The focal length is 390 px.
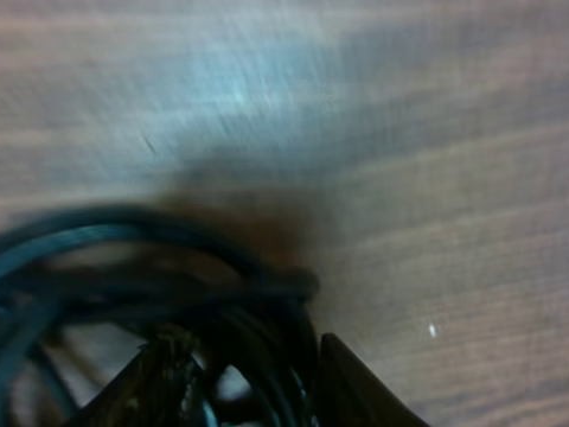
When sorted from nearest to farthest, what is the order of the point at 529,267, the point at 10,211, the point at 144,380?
1. the point at 144,380
2. the point at 10,211
3. the point at 529,267

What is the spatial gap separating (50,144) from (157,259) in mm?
43

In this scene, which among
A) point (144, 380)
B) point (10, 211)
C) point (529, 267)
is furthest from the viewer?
point (529, 267)

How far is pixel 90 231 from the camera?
0.333 feet

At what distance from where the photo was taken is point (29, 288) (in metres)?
0.100

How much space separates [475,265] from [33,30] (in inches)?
5.56

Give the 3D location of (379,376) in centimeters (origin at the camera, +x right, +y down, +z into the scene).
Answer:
(2.9, 4.9, 11.8)

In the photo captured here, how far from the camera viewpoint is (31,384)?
0.103 meters

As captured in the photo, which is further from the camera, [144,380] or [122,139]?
[122,139]

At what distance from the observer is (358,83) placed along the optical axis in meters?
0.110

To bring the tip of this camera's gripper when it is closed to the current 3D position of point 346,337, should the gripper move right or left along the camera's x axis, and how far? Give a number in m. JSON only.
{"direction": "right", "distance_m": 0.025}

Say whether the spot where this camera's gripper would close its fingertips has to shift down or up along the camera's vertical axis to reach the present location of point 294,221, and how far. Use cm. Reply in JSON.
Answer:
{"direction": "up", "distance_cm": 3.2}

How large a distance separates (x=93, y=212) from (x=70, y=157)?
1.6 centimetres

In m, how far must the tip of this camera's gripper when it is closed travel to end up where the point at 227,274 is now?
0.024

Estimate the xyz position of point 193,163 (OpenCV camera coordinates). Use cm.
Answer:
(-2.5, -1.4, 10.5)

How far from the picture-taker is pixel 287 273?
0.111m

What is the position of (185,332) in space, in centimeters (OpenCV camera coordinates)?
(-2.8, 3.3, 10.6)

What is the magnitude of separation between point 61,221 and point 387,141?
0.309 feet

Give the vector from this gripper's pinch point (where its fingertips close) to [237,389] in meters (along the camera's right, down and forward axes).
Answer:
(-0.006, 0.016, 0.015)

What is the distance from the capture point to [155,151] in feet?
0.340

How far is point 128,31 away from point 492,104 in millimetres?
105

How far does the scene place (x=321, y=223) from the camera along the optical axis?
112 millimetres

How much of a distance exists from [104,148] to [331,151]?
63mm

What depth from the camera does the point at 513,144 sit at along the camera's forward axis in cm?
11.7

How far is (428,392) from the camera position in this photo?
0.395 feet

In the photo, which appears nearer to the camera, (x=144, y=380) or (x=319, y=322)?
(x=144, y=380)

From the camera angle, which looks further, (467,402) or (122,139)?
(467,402)
